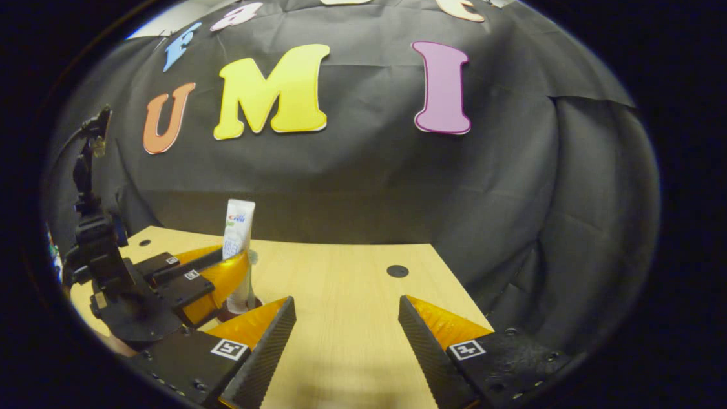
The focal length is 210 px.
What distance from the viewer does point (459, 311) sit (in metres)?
0.331

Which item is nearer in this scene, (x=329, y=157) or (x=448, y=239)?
(x=329, y=157)

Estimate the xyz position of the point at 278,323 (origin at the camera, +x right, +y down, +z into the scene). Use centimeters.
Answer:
(-5.0, 8.1, 9.7)

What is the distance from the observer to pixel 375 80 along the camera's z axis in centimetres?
42.4

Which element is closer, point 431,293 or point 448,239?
point 431,293

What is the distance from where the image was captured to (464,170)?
1.675 ft

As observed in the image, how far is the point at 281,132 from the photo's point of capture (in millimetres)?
470

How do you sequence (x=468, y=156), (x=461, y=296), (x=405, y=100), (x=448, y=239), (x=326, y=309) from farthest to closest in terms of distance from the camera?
(x=448, y=239)
(x=468, y=156)
(x=405, y=100)
(x=461, y=296)
(x=326, y=309)

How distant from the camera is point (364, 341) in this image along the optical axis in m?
0.270

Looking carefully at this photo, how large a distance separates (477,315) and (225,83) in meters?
0.938

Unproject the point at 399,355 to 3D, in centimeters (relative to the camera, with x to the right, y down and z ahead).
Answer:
(6.2, 26.7, 23.8)

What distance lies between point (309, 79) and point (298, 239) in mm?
516

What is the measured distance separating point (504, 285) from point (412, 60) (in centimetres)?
88.0

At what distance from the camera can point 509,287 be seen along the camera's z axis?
0.581 metres

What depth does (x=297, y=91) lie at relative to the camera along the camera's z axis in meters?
0.434

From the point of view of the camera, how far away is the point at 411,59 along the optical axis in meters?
0.398

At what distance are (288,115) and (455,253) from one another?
66.1cm

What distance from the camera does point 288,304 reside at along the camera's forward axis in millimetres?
125

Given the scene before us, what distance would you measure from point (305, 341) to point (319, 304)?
105mm

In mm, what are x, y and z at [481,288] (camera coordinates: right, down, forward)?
(436, 338, 604)

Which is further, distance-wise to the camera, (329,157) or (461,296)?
(329,157)

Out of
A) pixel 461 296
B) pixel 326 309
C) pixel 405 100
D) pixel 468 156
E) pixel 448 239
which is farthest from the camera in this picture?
pixel 448 239

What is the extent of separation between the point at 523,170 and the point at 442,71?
39.6 cm
